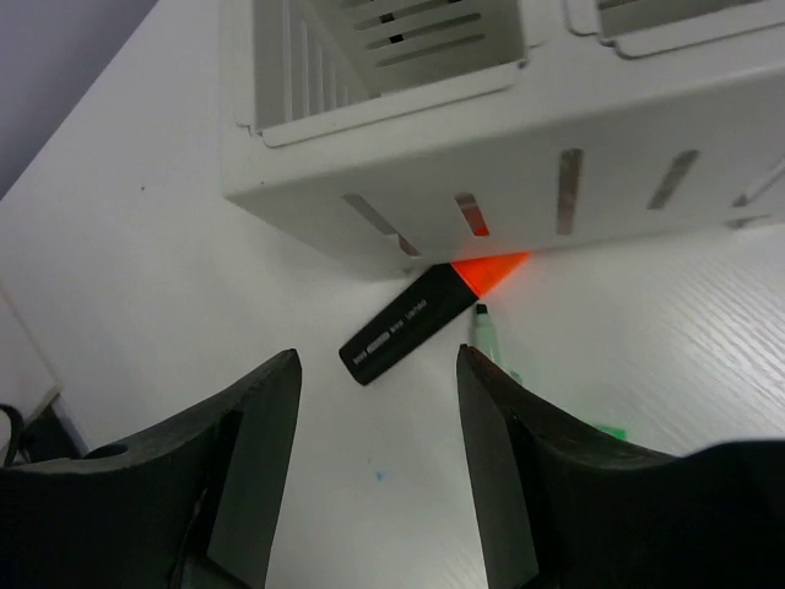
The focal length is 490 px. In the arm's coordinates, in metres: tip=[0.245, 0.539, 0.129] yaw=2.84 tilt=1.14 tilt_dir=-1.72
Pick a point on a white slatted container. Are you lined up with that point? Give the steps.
White slatted container: at (491, 136)
Going straight down, the gripper lands at: (444, 381)
Error right in the image: about 0.041 m
Error up in the image: about 0.049 m
Image right, in the arm's axes = (cos(yaw), sin(yaw)) = (cos(2.84), sin(2.84)) = (-0.955, 0.297)
Image up, in the arm's axes = (-sin(yaw), cos(yaw)) = (-0.297, -0.955)
Move = error right * image right + error up * image up = 0.041 * (-0.955, 0.297) + 0.049 * (-0.297, -0.955) = (-0.054, -0.035) m
Target = tip + move = (0.245, 0.539) + (-0.054, -0.035) = (0.191, 0.504) m
Distance to move = sqrt((-0.054)^2 + (-0.035)^2) = 0.064 m
Lined up (within 0.02 m)? 0.064 >= 0.02, so no
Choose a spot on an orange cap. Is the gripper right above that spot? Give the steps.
Orange cap: at (488, 270)
Going straight down, the gripper lands at: (444, 381)
Error right in the image: about 0.025 m
Error up in the image: about 0.050 m
Image right, in the arm's axes = (cos(yaw), sin(yaw)) = (cos(2.84), sin(2.84)) = (-0.955, 0.297)
Image up, in the arm's axes = (-sin(yaw), cos(yaw)) = (-0.297, -0.955)
Move = error right * image right + error up * image up = 0.025 * (-0.955, 0.297) + 0.050 * (-0.297, -0.955) = (-0.039, -0.040) m
Target = tip + move = (0.245, 0.539) + (-0.039, -0.040) = (0.206, 0.499) m
Distance to move = sqrt((-0.039)^2 + (-0.040)^2) = 0.056 m
Lined up (within 0.02 m)? 0.056 >= 0.02, so no
